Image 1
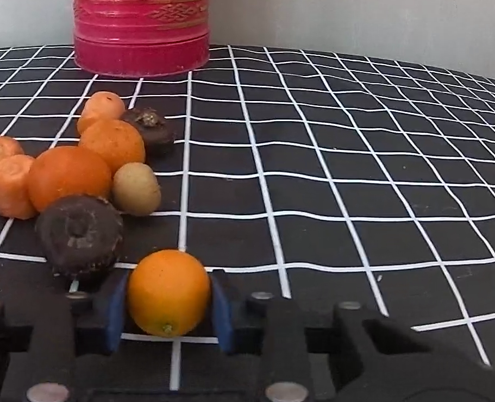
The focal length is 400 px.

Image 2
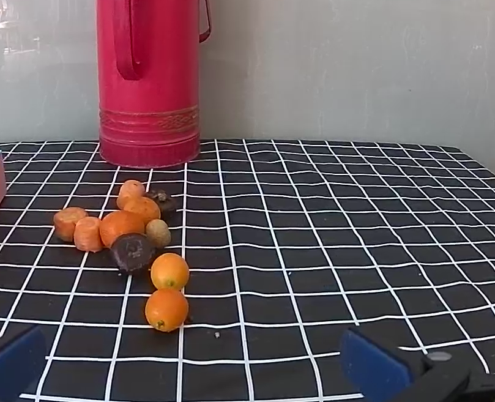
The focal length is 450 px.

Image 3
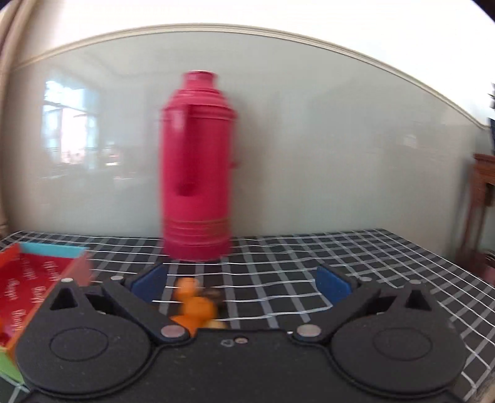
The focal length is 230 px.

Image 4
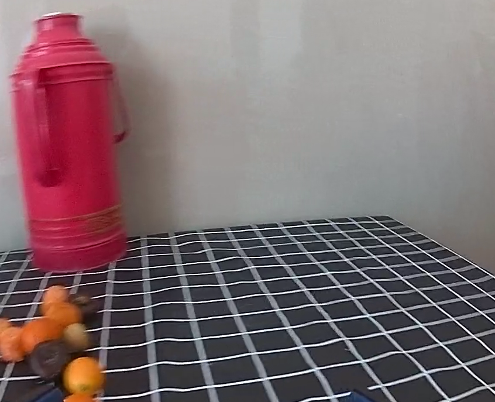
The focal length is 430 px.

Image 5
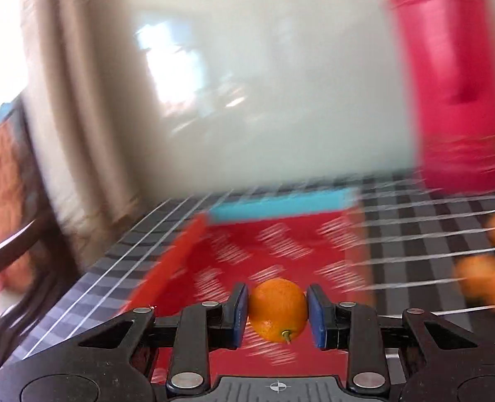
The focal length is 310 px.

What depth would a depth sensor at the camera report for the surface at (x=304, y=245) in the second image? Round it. Around 45cm.
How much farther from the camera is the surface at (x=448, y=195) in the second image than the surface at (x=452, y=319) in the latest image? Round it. 41cm.
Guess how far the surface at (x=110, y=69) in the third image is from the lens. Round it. Around 43cm.
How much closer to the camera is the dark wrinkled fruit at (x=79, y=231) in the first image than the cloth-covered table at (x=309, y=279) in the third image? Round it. 21cm.
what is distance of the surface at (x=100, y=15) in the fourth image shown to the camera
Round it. Around 63cm.
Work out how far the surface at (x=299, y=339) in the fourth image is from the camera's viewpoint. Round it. Around 40cm.
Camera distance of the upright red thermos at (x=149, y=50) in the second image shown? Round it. Around 54cm.
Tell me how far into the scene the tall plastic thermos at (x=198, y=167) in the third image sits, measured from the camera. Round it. Around 38cm.
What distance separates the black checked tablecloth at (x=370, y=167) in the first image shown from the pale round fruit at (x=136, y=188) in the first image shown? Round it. Around 16cm.
